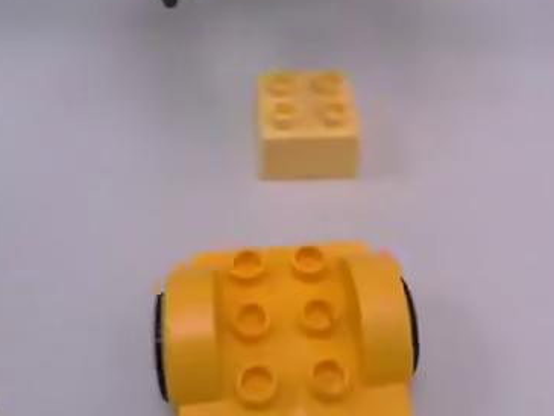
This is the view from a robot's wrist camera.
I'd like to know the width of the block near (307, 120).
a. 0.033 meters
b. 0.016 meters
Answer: a
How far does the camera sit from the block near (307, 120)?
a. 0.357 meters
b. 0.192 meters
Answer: b
